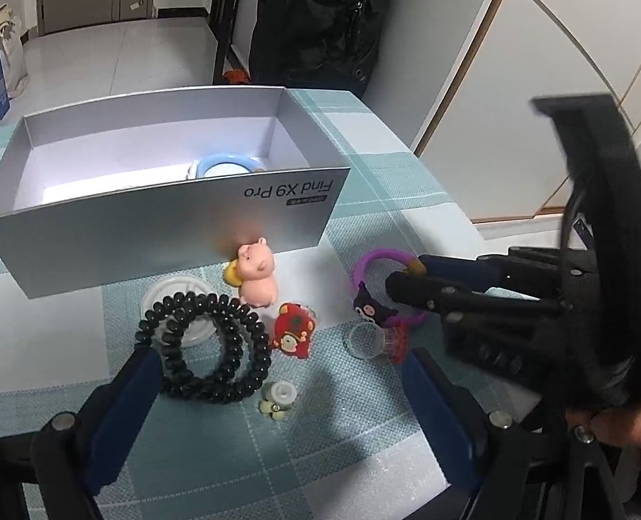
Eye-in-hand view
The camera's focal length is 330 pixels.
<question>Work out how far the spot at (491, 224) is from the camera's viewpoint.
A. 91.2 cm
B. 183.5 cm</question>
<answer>A</answer>
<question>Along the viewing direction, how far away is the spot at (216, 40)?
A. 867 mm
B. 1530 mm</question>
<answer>B</answer>
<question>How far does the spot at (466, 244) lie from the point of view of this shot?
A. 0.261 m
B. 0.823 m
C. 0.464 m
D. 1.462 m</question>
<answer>A</answer>
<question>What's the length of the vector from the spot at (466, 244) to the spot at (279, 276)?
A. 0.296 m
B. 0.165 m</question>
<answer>B</answer>
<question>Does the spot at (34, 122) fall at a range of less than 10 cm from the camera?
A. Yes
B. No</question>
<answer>B</answer>
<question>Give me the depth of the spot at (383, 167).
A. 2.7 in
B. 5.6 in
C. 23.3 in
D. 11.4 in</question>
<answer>D</answer>
